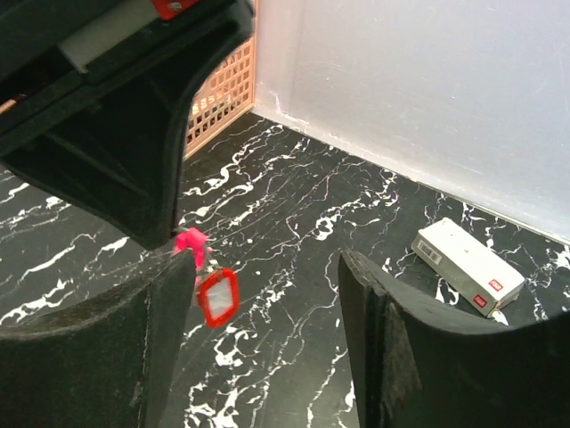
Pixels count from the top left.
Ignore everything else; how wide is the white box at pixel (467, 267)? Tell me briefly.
Looks like 59 mm.

